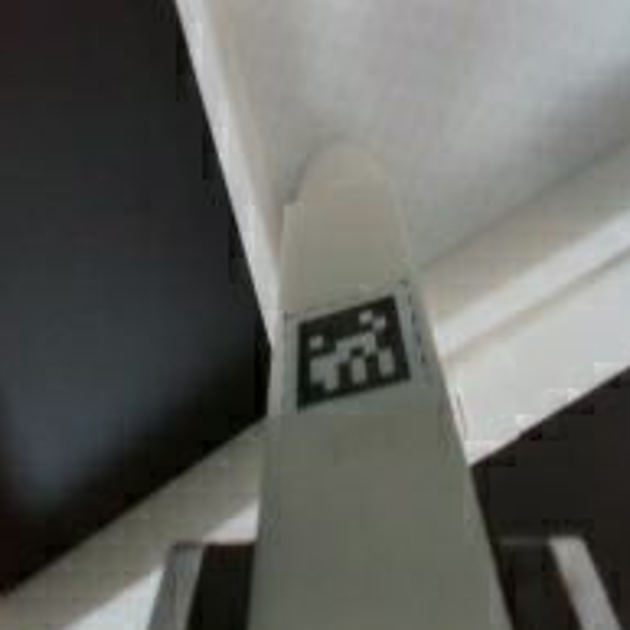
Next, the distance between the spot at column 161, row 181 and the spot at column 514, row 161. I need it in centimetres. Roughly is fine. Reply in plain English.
Approximately 12 centimetres.
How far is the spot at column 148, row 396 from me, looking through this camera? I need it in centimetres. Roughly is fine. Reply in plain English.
About 19 centimetres from the camera.
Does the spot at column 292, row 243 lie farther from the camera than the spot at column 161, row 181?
No
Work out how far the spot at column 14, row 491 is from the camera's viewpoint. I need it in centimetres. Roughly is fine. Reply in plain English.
About 20 centimetres.
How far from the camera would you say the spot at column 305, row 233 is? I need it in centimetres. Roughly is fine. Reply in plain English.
About 13 centimetres from the camera.
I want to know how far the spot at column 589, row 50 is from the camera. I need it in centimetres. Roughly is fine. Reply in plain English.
About 16 centimetres from the camera.
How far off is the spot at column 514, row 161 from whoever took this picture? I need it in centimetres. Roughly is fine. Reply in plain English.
Looks like 17 centimetres.
